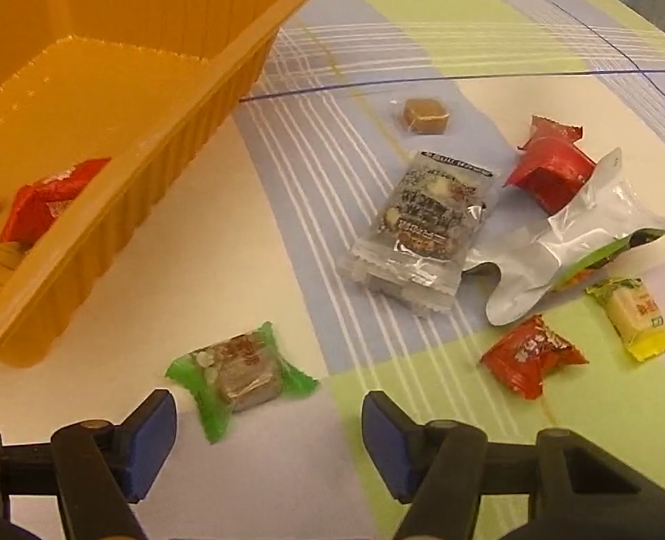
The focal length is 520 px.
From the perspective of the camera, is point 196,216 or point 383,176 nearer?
point 196,216

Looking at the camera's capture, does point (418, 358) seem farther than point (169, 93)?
No

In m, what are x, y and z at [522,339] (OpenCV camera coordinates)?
(0.070, 0.025, 0.182)

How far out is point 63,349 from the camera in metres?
0.174

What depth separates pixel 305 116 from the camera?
276mm

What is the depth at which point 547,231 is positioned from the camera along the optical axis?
0.679 feet

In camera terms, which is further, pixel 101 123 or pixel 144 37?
pixel 144 37

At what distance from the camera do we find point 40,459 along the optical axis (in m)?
0.080

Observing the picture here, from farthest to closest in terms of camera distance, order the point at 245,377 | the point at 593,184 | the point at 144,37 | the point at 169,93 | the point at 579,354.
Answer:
the point at 144,37
the point at 169,93
the point at 593,184
the point at 579,354
the point at 245,377

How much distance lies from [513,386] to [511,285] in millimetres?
41

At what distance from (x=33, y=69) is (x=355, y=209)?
0.234 m

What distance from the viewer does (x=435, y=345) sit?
0.195m

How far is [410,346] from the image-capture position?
0.193 metres

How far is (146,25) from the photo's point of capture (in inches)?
11.50

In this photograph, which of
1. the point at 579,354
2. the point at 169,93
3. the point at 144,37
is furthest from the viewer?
the point at 144,37

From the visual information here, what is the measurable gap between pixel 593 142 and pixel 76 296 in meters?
0.304

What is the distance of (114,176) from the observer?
0.142 meters

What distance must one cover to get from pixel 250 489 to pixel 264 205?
0.125 m

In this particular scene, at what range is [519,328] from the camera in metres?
0.186

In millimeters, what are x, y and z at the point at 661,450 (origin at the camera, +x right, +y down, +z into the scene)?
(136, 71, 172)

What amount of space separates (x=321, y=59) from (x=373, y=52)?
0.039m

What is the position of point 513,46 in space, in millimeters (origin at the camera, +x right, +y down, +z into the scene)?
(146, -174, 367)

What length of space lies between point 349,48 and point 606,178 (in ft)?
0.638
